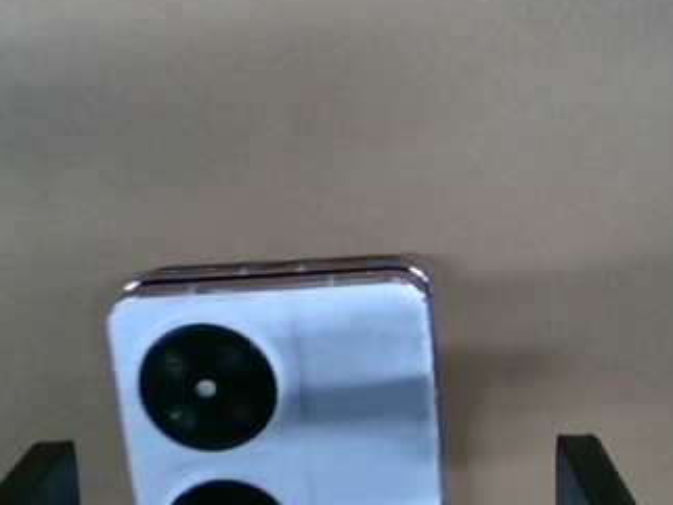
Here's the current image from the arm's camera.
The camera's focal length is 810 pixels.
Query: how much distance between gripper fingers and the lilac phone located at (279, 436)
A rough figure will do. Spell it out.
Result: Two centimetres
